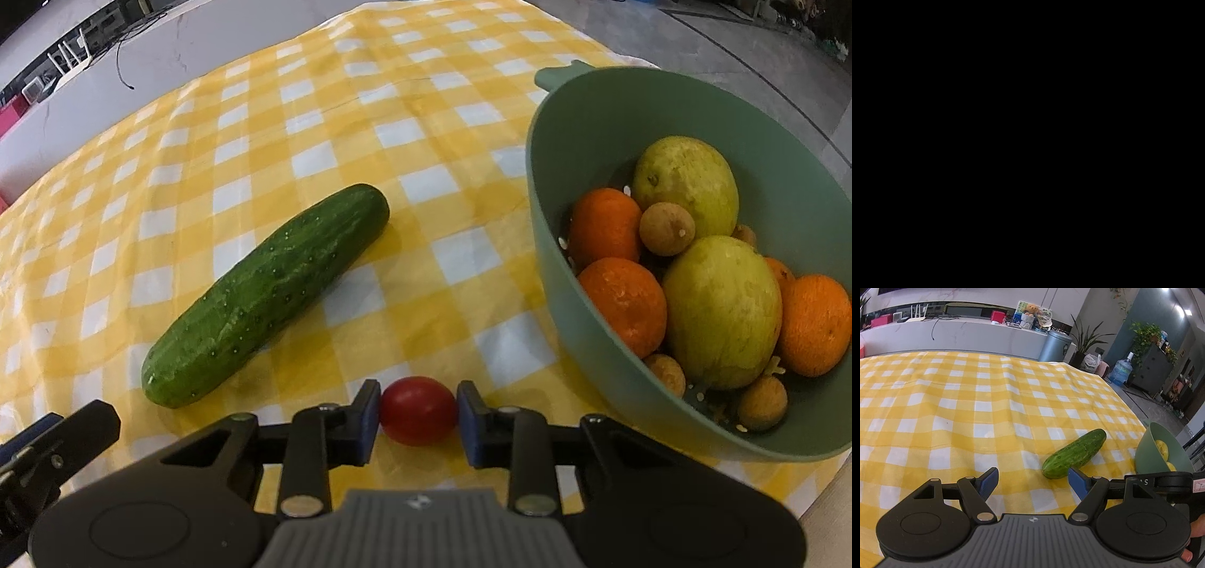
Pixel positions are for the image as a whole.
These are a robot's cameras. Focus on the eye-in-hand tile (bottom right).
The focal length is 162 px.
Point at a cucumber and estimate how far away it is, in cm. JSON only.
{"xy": [1074, 454], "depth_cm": 20.6}
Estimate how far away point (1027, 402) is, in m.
0.308
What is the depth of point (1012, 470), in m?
0.194
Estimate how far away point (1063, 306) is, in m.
1.427
